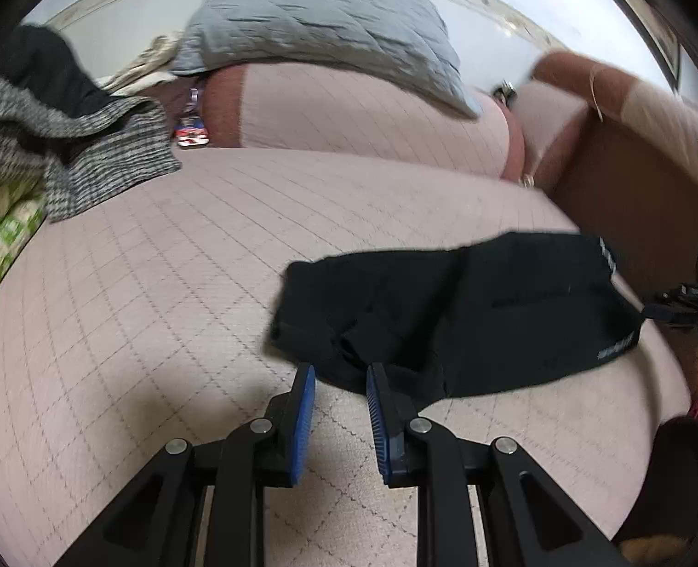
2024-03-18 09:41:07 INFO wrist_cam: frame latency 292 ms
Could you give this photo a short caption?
Gripper over black clothing on a sofa
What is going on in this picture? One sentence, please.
A black two-fingered gripper reaches toward a folded piece of black fabric lying on a pale pink quilted sofa, with a grey pillow at the back and a checked cloth off to the left.
Depth to point (264,466), please. Answer in a sentence.
It's about 6.2 cm away.
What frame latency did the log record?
292 ms
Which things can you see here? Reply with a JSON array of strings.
["black gripper fingers", "folded black fabric", "pink quilted sofa", "grey quilted pillow", "black and white checked cloth"]
